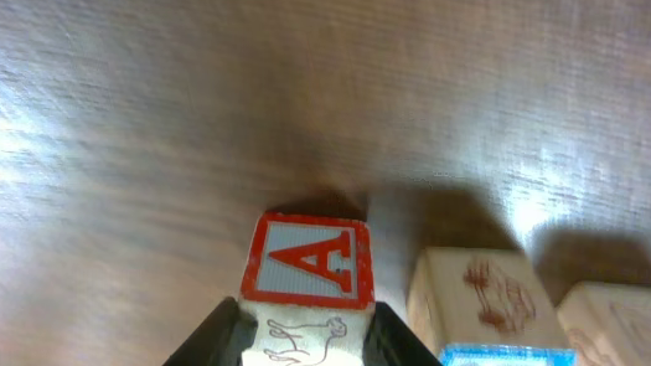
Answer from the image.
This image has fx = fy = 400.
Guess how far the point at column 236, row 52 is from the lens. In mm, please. 83 mm
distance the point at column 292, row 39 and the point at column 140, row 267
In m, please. 0.087 m
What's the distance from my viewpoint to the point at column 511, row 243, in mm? 114 mm
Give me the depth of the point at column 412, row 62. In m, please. 0.084 m
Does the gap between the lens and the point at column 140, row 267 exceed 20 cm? No
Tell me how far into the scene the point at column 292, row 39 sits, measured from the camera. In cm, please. 8.1 cm
